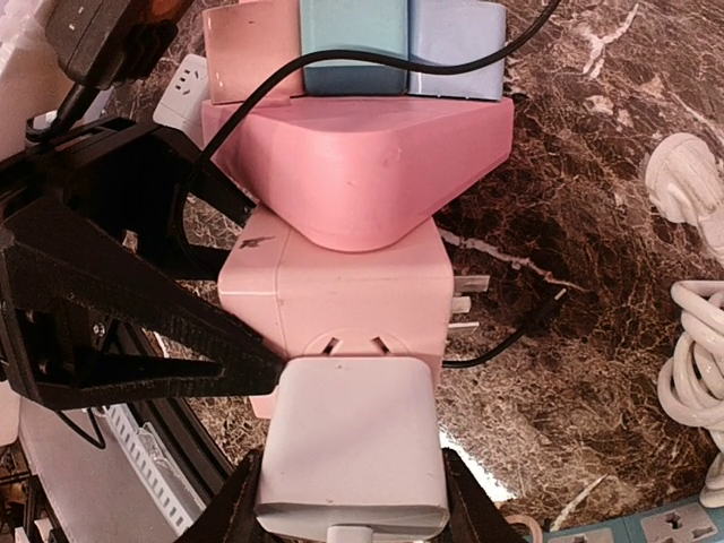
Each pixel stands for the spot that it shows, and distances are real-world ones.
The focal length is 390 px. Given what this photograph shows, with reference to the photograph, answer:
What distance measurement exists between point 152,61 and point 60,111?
0.110 feet

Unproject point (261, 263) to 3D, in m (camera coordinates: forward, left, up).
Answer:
(0.097, 0.023, 0.002)

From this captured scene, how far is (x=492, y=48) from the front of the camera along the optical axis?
130mm

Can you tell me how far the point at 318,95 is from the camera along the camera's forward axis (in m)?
0.14

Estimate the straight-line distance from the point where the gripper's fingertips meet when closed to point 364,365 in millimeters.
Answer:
29

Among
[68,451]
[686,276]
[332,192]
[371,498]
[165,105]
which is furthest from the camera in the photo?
[68,451]

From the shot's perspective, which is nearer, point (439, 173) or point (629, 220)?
point (439, 173)

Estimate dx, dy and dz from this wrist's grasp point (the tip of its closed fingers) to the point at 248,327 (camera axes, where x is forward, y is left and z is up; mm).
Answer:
(3, 27, 38)

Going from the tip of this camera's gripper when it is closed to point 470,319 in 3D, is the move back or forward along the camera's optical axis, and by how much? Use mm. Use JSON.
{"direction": "forward", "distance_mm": 95}

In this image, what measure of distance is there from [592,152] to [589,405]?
126 millimetres

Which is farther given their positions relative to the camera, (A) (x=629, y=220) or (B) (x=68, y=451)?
(B) (x=68, y=451)

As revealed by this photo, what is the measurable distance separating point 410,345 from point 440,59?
0.355 ft

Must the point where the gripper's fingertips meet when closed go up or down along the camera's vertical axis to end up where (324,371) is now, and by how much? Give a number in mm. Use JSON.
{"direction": "up", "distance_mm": 27}

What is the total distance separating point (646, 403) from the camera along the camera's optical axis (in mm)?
143

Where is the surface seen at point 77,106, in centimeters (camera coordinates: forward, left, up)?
(9.0, 8.3, 5.0)

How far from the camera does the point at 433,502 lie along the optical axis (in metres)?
0.07

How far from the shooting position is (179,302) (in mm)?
86

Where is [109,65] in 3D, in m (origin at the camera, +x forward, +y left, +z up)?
(0.077, 0.063, 0.054)

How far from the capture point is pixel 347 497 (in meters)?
0.07

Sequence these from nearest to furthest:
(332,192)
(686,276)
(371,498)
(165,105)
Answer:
1. (371,498)
2. (332,192)
3. (686,276)
4. (165,105)

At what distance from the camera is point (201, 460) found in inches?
10.55

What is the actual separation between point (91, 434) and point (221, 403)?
0.819 feet

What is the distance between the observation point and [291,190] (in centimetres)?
10.3

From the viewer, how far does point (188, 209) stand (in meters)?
0.29

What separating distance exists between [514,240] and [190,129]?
204 mm

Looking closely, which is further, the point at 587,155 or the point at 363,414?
the point at 587,155

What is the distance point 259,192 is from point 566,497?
202 millimetres
